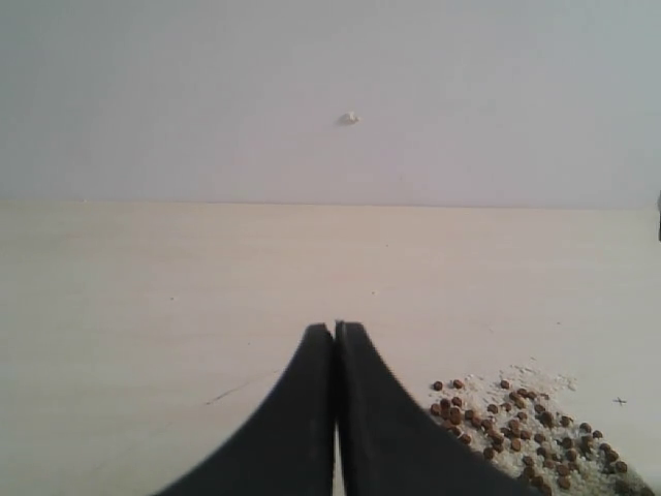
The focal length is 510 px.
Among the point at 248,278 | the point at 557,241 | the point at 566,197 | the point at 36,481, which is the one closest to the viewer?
the point at 36,481

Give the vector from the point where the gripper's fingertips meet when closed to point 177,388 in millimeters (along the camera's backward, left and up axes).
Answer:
(-264, 115, -90)

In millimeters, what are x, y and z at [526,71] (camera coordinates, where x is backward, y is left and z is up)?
(-660, -255, 197)

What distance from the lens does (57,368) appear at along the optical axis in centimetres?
39.2

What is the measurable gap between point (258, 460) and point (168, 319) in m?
0.416

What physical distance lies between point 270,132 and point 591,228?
0.470m

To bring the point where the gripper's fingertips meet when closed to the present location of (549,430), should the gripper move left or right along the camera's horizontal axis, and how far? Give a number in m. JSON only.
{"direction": "right", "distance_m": 0.162}

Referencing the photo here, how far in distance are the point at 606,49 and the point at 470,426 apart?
53.3 cm

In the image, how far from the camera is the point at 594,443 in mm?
371

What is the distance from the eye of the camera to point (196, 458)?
33.1 centimetres

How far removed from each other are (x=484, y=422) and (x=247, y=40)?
0.466 m

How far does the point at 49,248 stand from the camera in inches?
21.58

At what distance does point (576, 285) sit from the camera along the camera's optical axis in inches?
22.79

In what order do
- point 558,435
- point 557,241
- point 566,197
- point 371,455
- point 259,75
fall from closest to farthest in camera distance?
point 371,455
point 558,435
point 259,75
point 557,241
point 566,197

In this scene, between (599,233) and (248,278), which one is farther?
(599,233)

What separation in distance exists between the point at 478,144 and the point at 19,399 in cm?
59.4

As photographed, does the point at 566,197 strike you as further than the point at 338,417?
Yes

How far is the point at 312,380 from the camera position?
3.50 inches

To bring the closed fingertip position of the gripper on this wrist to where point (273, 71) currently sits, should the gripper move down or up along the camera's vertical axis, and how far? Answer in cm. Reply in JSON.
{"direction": "up", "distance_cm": 21.6}

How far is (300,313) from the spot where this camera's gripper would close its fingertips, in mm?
367

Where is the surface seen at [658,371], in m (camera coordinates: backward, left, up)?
(-0.455, -0.293, -0.130)

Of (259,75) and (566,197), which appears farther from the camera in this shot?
(566,197)

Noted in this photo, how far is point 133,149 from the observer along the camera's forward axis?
0.635 metres

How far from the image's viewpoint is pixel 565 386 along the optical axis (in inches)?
16.76

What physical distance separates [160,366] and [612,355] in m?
0.398

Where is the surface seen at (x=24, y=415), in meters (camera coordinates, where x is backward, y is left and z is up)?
(-0.350, 0.207, -0.130)

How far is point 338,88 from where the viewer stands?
634 millimetres
